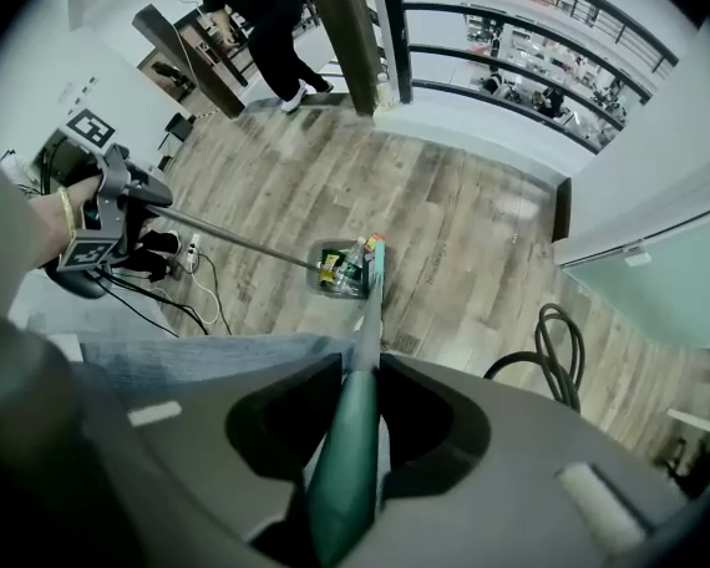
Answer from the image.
Operator: Is it the case that the spot at (289, 147) lies farther from the camera than the pan located at (340, 267)?
Robot: yep
Operator: If I'm looking through this camera, how far away is the spot at (321, 242)? A rough figure will do.
Robot: 35 in from the camera.
Operator: Can you tell if the spot at (420, 188) is more than 16 in away from the camera?
Robot: yep
Operator: depth check: the spot at (196, 246) vs the spot at (414, 172), which is farther
Robot: The spot at (196, 246).
Operator: Say the depth of the spot at (248, 152). A rough figure will do.
Robot: Its depth is about 44 in.
